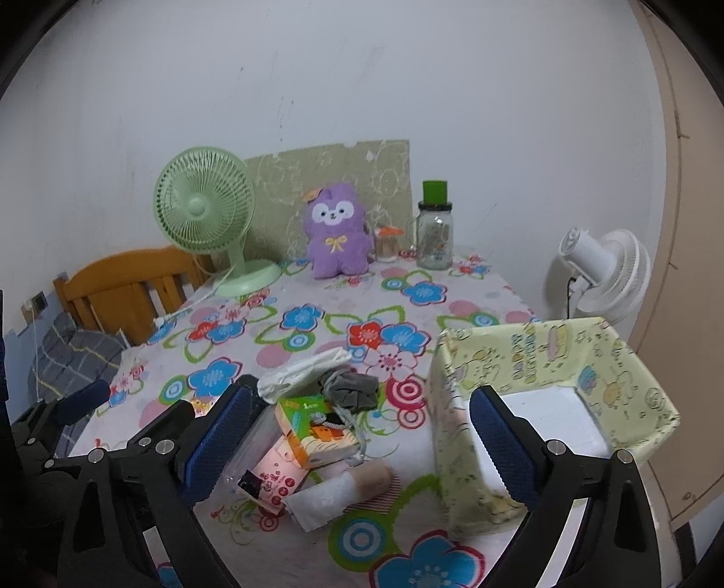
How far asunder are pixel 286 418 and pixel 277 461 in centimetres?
4.1

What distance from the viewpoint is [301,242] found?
689mm

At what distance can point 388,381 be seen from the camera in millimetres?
317

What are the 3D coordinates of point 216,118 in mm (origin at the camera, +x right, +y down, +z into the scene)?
(-360, -481, 508)

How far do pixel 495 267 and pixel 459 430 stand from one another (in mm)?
679

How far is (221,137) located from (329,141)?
27.9cm

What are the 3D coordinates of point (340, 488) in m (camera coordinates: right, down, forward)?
(-0.015, 0.143, 0.191)

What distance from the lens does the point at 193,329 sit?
17.81 inches

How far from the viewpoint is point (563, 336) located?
0.225 m

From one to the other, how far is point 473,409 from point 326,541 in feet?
0.552

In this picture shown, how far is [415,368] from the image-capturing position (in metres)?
0.330

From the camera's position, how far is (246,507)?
0.188 m

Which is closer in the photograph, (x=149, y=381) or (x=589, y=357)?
(x=589, y=357)

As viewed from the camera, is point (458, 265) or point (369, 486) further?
point (458, 265)

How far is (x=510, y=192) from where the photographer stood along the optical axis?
0.607 m

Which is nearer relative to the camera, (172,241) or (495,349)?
(495,349)

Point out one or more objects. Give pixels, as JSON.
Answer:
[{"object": "box", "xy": [633, 361]}]

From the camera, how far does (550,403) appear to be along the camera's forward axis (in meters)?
0.237
